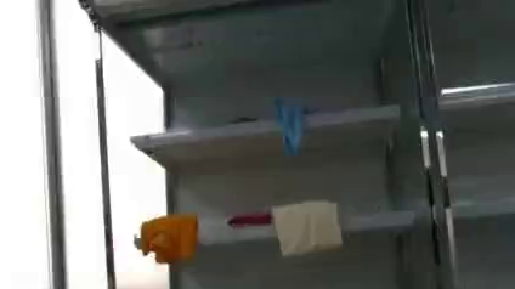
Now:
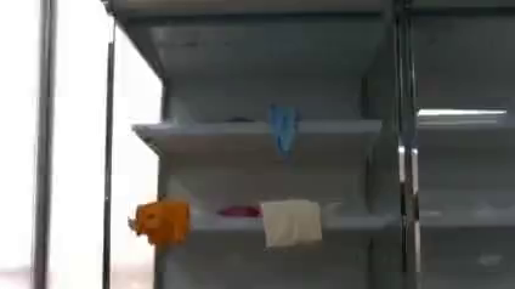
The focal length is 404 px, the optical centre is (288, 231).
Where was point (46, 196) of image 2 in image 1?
[59, 218]
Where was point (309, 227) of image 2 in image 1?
[326, 231]
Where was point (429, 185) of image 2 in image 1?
[460, 171]
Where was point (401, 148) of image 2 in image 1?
[424, 134]
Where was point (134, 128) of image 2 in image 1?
[133, 140]
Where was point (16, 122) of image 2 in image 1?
[24, 145]
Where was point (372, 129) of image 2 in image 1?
[389, 115]
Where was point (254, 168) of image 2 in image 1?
[266, 170]
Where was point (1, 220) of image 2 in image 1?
[17, 246]
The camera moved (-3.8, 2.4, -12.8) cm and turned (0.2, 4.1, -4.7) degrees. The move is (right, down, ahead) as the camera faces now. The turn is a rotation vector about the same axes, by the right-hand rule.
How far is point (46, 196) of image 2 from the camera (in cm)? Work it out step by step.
In image 1: (59, 218)
Lens distortion: small
Without the rotation = (59, 218) rotated by (-0.2, -4.1, 4.7) degrees = (21, 198)
Parallax in x = 21 - 46 = -25 px
Pixels from centre = 21 - 288 = -267 px
Depth = (focal length × move right - pixels from centre × move ahead) / parallax = (404 × (-3.8) - (-267) × (-12.8)) / (-25) = (-1535.2 - 3417.6) / (-25) = -4952.8 / (-25) = 198.1 cm
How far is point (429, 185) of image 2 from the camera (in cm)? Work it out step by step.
In image 1: (460, 171)
Lens distortion: small
Without the rotation = (460, 171) rotated by (-0.2, -4.1, 4.7) degrees = (431, 187)
Parallax in x = 431 - 429 = 2 px, too small to triangulate
Depth by eye ≈ 170.5 cm
